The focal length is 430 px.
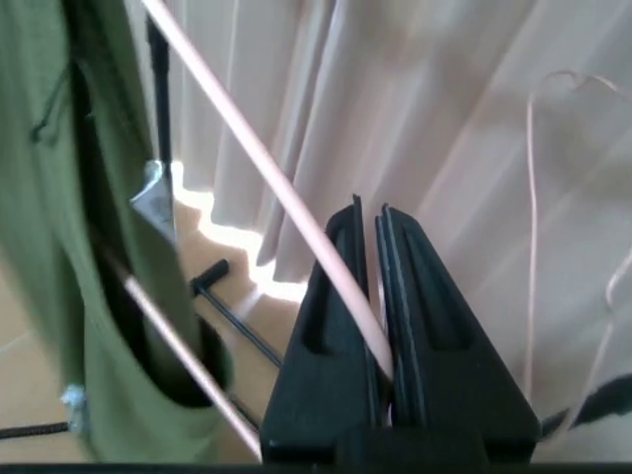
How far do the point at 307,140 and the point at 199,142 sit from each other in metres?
0.388

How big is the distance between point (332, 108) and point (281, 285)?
0.607 m

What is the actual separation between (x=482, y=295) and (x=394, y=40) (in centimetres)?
52.3

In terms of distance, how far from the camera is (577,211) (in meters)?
0.641

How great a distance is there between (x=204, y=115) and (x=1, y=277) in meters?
0.676

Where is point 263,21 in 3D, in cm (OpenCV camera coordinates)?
(-8.8, -37.3, 74.7)

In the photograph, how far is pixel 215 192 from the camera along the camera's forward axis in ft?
3.906

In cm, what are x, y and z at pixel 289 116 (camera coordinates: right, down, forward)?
(-5.2, -24.6, 88.0)

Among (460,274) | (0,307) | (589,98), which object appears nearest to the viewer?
(589,98)

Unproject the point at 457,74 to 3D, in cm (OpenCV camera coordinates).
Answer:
(21.0, -24.0, 62.0)

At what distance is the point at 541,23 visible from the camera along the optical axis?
524 millimetres

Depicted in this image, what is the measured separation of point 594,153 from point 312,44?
47.5cm

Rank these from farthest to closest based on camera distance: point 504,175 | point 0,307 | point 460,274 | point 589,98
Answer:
1. point 0,307
2. point 460,274
3. point 504,175
4. point 589,98

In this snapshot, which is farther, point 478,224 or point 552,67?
point 478,224

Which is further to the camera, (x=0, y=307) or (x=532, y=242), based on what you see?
(x=0, y=307)

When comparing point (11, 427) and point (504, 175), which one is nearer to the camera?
point (504, 175)

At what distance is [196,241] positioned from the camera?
4.170 feet

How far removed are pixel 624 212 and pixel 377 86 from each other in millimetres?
429

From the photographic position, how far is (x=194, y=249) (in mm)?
1257

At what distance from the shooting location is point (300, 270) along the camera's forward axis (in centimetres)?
118.8

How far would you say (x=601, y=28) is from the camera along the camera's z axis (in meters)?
0.493

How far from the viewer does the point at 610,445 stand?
92.0cm

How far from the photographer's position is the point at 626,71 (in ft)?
1.647
